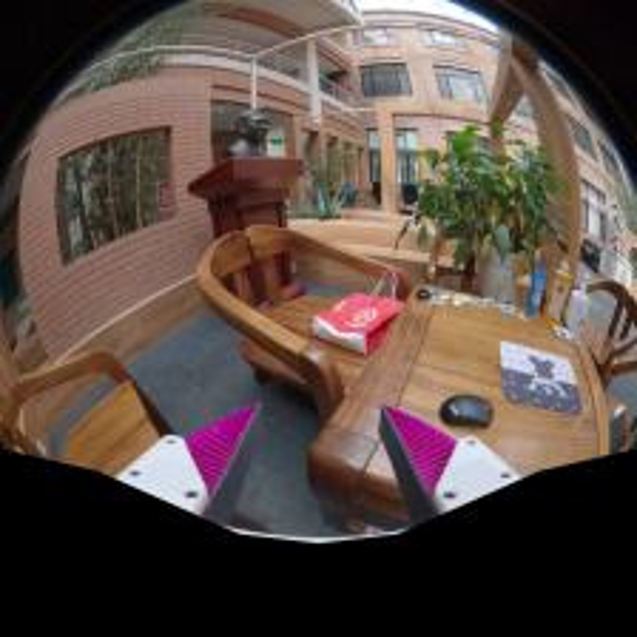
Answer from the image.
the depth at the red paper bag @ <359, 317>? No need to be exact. Approx. 89 cm
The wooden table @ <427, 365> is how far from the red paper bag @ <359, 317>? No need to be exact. Approx. 44 cm
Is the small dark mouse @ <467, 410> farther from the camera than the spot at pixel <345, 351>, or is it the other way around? The spot at pixel <345, 351>
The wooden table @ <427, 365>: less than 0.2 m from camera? No
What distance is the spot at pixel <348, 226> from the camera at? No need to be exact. Approx. 224 cm
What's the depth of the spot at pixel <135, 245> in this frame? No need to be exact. Approx. 129 cm
